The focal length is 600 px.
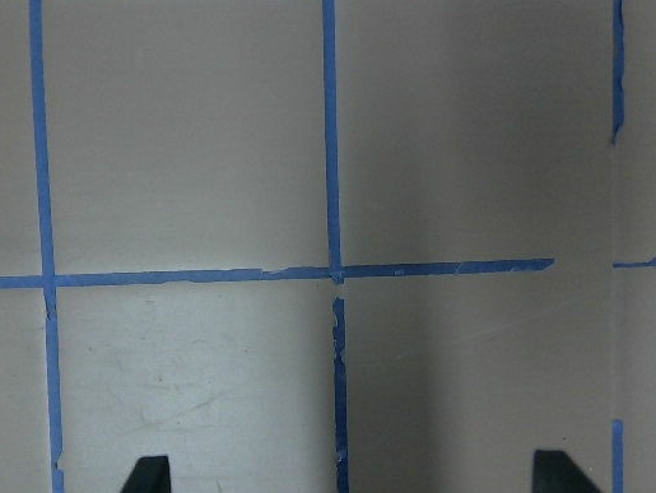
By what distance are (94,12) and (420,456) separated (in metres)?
0.46

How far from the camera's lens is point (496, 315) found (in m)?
0.52

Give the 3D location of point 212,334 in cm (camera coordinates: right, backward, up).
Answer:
(-9.8, -50.0, -7.4)

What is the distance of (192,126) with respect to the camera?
48.9 centimetres

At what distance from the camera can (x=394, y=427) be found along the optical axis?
51.4 centimetres

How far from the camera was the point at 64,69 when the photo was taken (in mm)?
479

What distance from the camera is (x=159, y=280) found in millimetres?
494

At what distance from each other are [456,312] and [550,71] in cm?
21.7

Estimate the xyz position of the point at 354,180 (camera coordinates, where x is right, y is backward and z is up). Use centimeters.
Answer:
(2.2, -50.1, 5.6)

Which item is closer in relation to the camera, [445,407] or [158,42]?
[158,42]

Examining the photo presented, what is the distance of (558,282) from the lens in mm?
517

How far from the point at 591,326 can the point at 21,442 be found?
498 mm

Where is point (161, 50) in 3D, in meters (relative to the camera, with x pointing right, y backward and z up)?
(-0.136, -0.483, 0.160)

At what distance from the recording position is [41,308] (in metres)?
0.49

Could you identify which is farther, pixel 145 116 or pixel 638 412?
pixel 638 412

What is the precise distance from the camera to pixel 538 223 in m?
0.51

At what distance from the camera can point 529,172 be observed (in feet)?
1.67

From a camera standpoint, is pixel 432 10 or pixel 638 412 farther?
pixel 638 412

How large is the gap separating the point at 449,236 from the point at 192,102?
241 mm

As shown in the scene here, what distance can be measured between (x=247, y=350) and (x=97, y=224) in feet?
0.54

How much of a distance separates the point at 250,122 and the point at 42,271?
0.698ft
